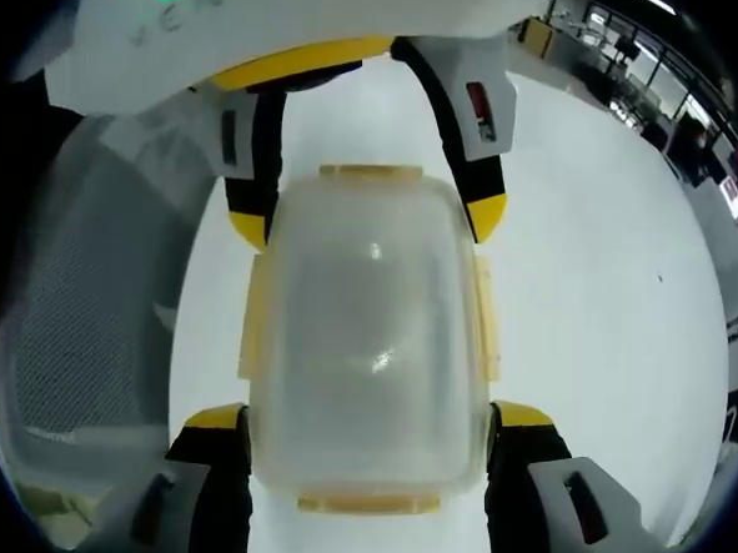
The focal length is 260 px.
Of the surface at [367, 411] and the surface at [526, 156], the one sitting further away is the surface at [526, 156].
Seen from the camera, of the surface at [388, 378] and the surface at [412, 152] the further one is the surface at [412, 152].
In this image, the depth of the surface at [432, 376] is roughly 5.4in.
